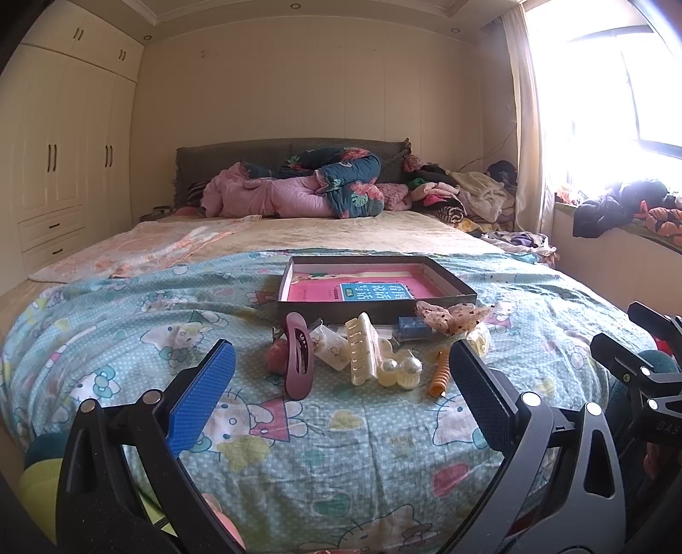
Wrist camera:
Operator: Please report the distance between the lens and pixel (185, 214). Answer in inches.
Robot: 67.4 in.
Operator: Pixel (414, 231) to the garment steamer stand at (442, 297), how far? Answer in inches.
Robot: This image doesn't seem to have a garment steamer stand in it.
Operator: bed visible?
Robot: Yes.
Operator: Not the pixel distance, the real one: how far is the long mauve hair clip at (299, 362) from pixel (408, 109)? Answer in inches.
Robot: 107.9 in.
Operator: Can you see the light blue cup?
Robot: No.
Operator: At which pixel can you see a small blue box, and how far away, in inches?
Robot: (411, 328), 12.2 in
